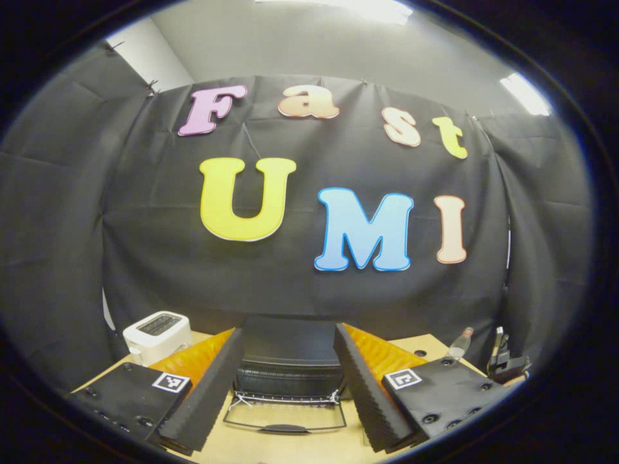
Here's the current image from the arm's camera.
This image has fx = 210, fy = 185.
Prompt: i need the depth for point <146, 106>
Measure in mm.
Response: about 634 mm

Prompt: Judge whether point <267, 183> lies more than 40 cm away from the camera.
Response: yes

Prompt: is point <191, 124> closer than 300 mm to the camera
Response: no

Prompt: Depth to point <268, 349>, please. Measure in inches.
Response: about 15.4 in

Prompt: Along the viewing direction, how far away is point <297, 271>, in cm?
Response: about 67.6 cm

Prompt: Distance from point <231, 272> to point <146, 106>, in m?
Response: about 1.121 m

